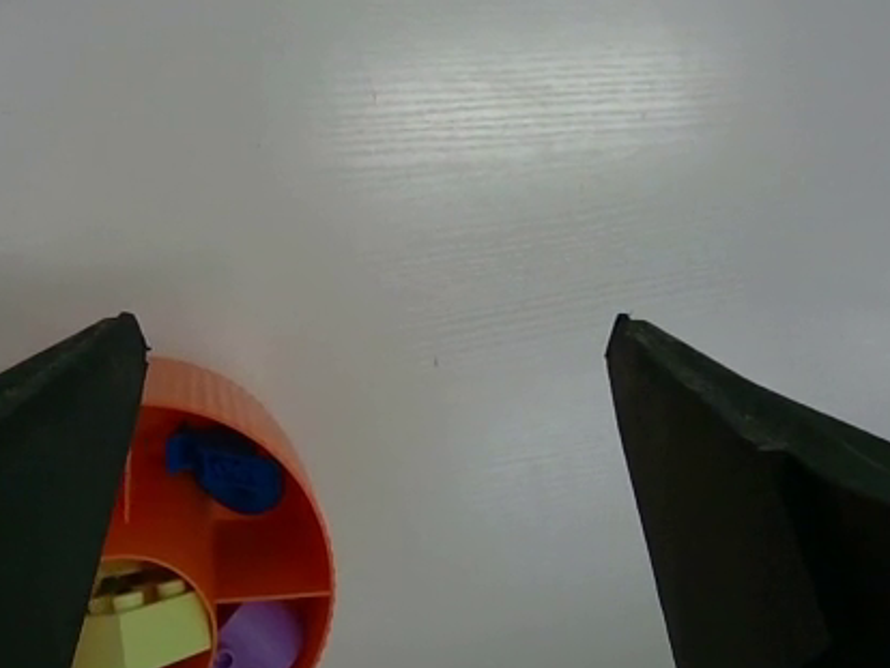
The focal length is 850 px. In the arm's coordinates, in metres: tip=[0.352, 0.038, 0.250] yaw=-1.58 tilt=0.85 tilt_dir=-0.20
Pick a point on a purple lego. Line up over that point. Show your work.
Purple lego: pixel (261, 639)
Going straight down, the gripper lands at: (279, 254)
Offset right in the picture ≈ -0.015 m
Offset up in the picture ≈ -0.137 m
Picture right, in the arm's axes = (cos(yaw), sin(yaw)) = (cos(-1.58), sin(-1.58)) = (-0.009, -1.000)
Picture up, in the arm's axes = (-sin(yaw), cos(yaw)) = (1.000, -0.009)
Move = offset right × picture right + offset up × picture up = -0.015 × (-0.009, -1.000) + (-0.137) × (1.000, -0.009) = (-0.137, 0.016) m
New position = tip + move = (0.352, 0.038) + (-0.137, 0.016) = (0.215, 0.054) m
Length of the move = √((-0.137)² + 0.016²) = 0.138 m
Lined up to begin with (within 0.02 m)? 0.138 ≥ 0.02, so no
